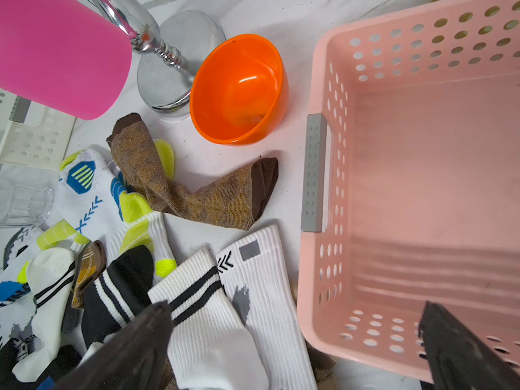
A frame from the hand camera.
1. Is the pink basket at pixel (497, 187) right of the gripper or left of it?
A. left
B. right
B.
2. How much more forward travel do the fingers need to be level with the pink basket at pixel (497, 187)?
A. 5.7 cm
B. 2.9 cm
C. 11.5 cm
C.
